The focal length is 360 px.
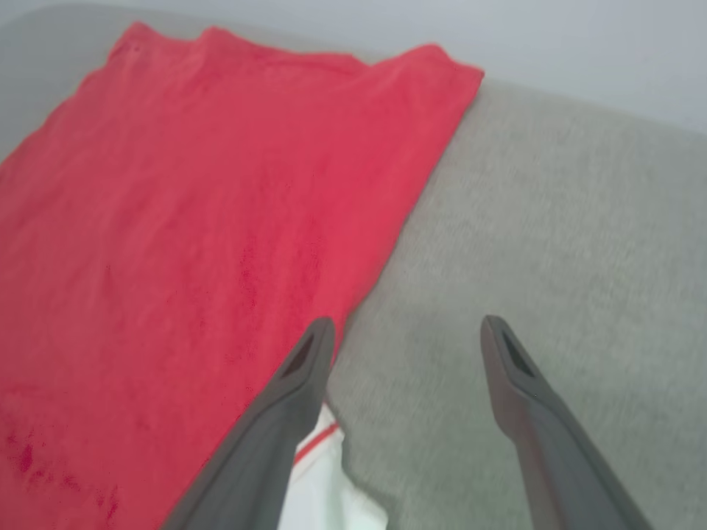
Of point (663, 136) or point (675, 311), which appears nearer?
point (675, 311)

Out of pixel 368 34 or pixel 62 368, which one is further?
pixel 368 34

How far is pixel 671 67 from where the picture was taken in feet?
1.04

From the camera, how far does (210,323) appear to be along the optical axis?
216 millimetres

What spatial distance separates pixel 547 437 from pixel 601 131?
26.1 cm

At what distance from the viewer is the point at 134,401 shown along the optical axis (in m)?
0.21

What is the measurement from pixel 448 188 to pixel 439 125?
57 mm

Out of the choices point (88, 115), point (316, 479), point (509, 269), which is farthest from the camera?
point (88, 115)

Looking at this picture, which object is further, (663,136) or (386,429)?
(663,136)

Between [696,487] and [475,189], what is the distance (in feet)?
0.62

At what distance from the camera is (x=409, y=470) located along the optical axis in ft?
0.55

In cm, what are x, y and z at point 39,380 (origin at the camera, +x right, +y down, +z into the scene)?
(-18.2, 6.7, 22.5)

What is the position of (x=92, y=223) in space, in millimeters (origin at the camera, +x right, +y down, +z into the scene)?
(-183, -29, 274)

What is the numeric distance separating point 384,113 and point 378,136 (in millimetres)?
24

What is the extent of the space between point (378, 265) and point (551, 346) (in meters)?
0.10

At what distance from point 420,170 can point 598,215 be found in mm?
116

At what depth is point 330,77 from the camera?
0.31 meters

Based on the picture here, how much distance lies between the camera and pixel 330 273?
21.6 centimetres

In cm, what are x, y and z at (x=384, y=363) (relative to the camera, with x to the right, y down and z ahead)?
(1.6, 5.1, 18.9)

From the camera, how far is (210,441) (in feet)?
0.62

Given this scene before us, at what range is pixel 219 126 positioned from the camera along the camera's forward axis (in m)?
0.30

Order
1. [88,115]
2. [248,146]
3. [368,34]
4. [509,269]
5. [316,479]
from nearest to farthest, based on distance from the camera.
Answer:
1. [316,479]
2. [509,269]
3. [248,146]
4. [88,115]
5. [368,34]

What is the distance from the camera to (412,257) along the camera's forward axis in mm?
212
